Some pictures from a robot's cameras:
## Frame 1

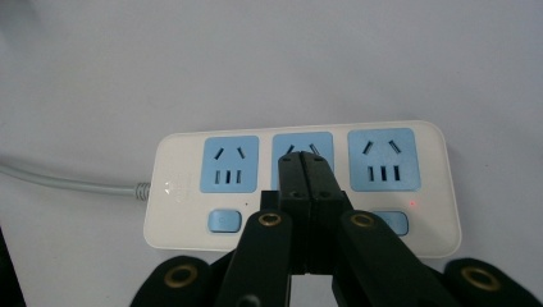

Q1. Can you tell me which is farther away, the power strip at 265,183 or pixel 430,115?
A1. pixel 430,115

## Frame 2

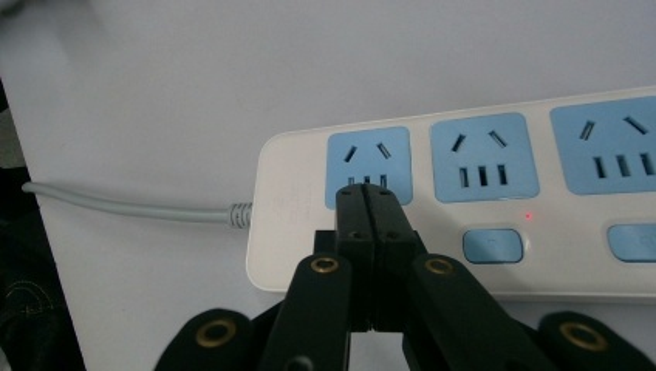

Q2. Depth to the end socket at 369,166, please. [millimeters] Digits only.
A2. 134

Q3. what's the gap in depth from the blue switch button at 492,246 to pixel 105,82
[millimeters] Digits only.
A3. 152

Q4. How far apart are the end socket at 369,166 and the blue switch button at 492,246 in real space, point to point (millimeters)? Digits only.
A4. 53

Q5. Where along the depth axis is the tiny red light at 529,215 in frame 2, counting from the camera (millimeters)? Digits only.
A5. 111

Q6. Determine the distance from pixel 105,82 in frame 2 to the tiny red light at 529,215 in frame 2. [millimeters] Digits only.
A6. 299

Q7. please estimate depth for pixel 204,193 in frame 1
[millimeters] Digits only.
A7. 159

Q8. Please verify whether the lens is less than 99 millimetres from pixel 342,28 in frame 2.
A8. No.

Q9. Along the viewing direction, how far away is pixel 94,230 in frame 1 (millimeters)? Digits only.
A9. 199

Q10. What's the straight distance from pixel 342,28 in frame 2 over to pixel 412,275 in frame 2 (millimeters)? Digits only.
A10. 178

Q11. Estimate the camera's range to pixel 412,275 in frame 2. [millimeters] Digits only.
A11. 69

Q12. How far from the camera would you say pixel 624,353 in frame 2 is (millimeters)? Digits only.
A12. 51

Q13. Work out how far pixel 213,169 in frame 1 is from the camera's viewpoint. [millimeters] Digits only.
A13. 163

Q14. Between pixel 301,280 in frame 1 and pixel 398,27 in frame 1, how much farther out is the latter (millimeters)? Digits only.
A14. 39

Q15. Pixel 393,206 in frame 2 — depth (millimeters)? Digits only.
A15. 90

